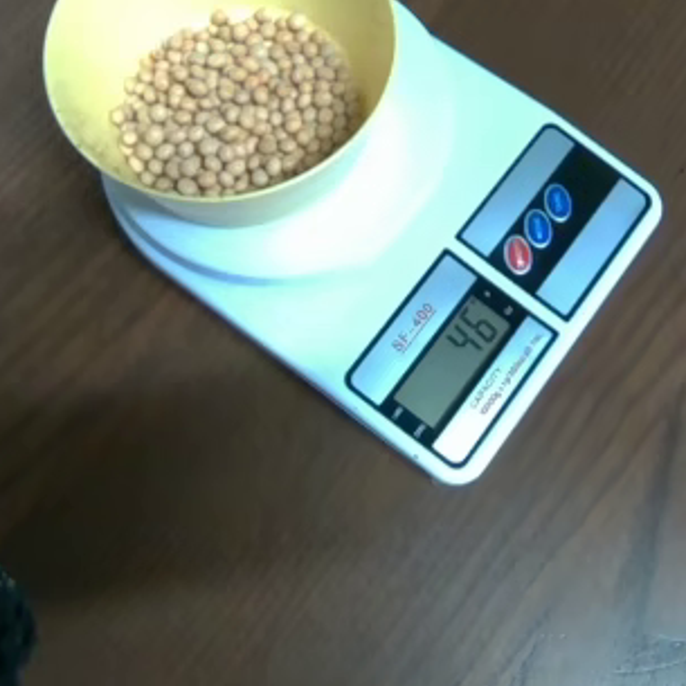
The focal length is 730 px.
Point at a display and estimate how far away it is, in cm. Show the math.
Position in the image: (473, 334)
Opposite edges: (413, 412), (491, 310)
Size in the image = sqrt((491 - 413)^2 + (412 - 310)^2) = 128 px
Actual size: about 5.0 cm
Distance = focal length * actual size / size in the image = 730 * 5.0 / 128 = 28.5 cm
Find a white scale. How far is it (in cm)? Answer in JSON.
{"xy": [419, 289], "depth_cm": 28.3}
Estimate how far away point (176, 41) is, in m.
0.29
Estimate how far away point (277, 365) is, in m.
0.29
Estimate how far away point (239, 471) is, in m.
0.28
